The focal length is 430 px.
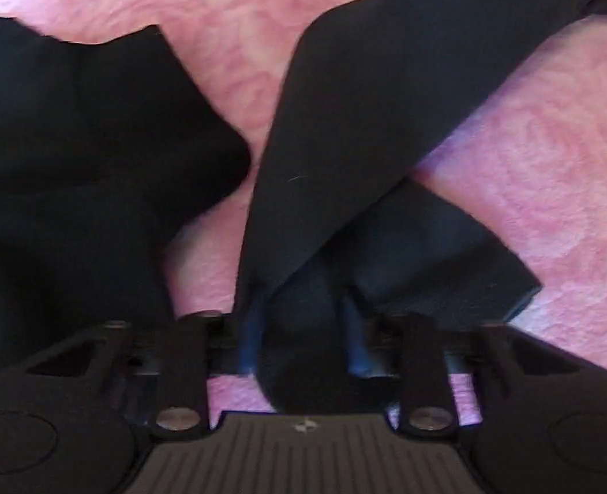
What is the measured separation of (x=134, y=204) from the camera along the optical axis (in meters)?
0.187

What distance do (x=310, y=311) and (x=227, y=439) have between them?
100mm

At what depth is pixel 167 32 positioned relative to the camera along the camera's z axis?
0.905ft

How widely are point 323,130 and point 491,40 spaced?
0.321 feet

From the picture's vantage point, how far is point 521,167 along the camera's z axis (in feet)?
0.611

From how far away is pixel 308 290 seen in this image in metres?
0.161

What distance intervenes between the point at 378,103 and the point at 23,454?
0.168 meters

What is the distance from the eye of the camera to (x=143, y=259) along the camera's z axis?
0.183 m

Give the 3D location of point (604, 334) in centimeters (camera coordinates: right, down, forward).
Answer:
(12.8, 4.2, 14.9)

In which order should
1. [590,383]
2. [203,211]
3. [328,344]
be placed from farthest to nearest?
[203,211]
[328,344]
[590,383]

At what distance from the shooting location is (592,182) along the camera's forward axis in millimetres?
172

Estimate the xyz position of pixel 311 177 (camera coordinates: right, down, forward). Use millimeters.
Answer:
(3, -26, 161)

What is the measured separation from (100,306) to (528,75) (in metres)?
0.249

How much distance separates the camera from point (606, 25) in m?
0.197

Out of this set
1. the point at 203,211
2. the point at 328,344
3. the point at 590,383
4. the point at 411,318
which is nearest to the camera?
the point at 590,383

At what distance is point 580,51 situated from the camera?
19.5cm

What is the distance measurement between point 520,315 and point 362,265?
0.231 ft

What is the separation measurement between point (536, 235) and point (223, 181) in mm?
153

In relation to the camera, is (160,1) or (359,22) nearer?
(359,22)

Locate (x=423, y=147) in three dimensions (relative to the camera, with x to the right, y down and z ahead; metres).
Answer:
(0.050, -0.041, 0.170)

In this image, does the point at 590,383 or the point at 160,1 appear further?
the point at 160,1

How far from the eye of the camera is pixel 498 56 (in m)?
0.176

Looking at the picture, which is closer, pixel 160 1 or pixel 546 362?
pixel 546 362
